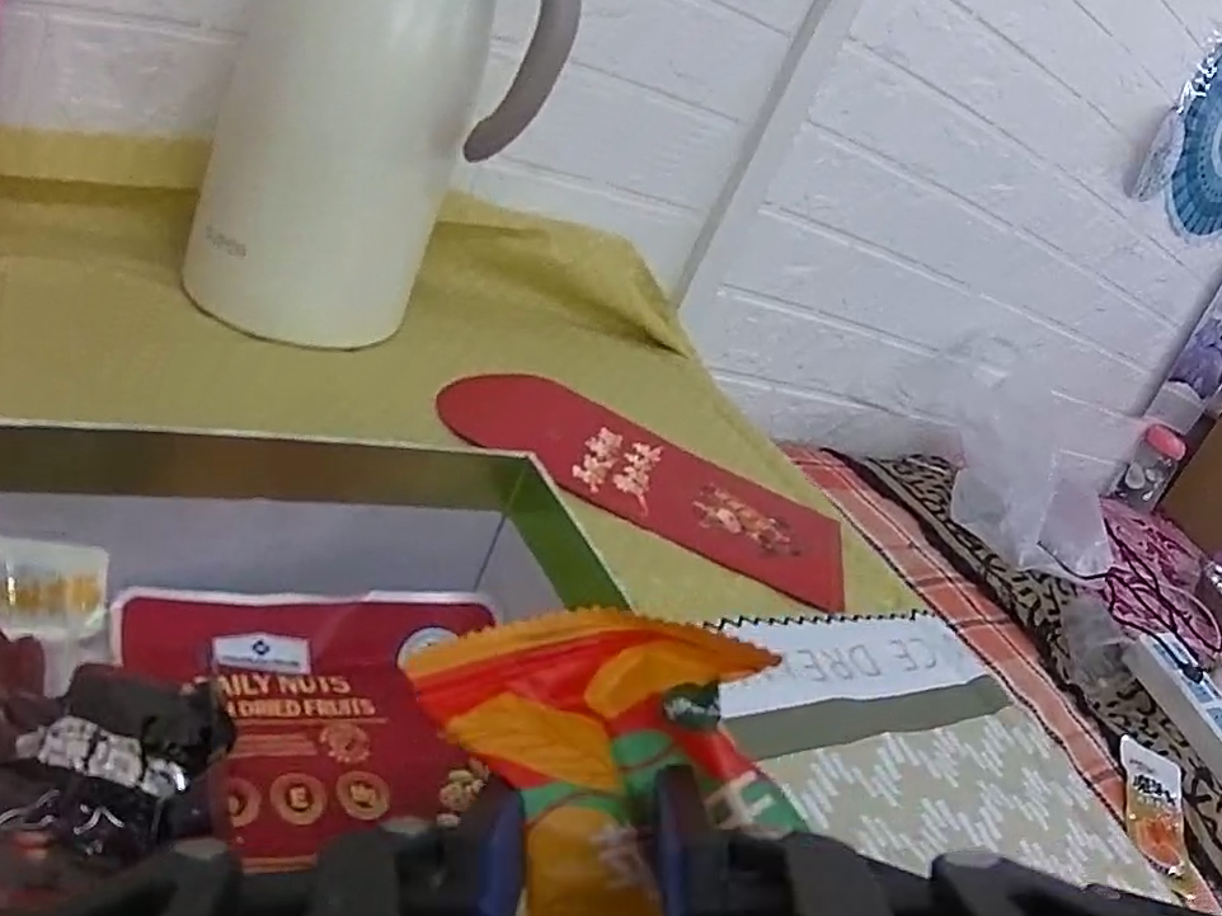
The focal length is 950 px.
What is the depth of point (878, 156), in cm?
70.7
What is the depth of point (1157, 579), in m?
1.01
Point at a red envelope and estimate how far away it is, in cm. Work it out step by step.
Position in the image: (652, 491)
Edge pixels: (451, 382), (844, 579)
Span in the image = √((844 − 451)² + (579 − 382)²) = 440 px
True span ≈ 22.9 cm
Distance from the camera = focal length × true span / span in the image = 950 × 22.9 / 440 = 49.4 cm
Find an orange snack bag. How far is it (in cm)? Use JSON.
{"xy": [601, 732], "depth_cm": 15.8}
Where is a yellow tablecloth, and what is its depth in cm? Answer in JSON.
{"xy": [93, 338], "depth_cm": 38.8}
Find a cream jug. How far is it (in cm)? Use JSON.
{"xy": [360, 109], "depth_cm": 39.7}
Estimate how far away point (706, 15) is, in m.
0.56
